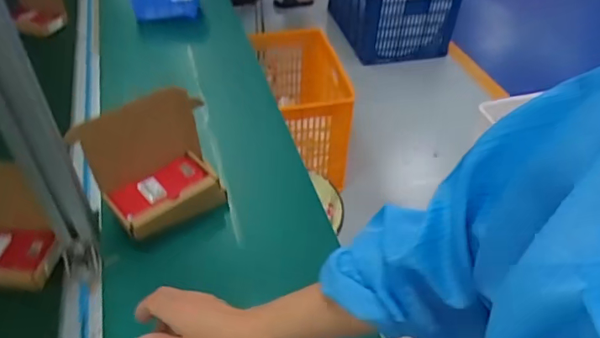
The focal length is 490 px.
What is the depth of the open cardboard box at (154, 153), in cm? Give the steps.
Endpoints: (84, 155), (203, 103)
True span ≈ 16.9 cm
Span in pixels = √((203 − 84)² + (155 − 103)²) = 130 px
Depth = focal length × true span ÷ span in pixels = 490 × 16.9 ÷ 130 = 63.7 cm
